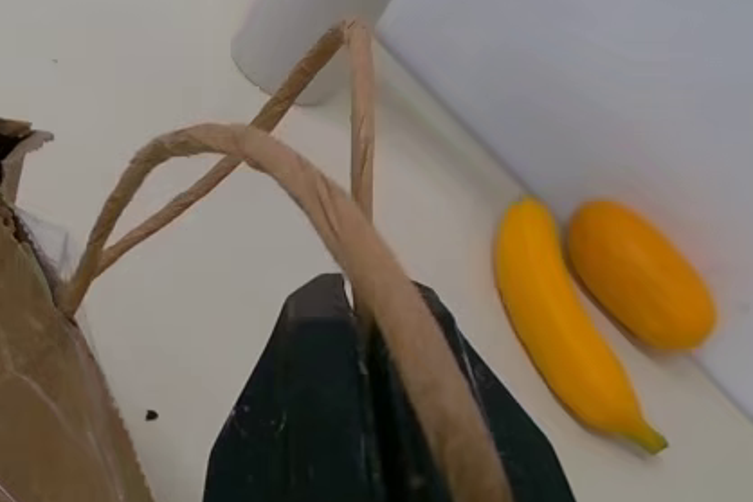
the orange fruit seen at (638, 268) tip-to-tip length (cm): 11.7
the orange fruit seen at (638, 268) measured width (cm): 6.2
the yellow banana seen at (561, 321) camera range (cm): 40.6
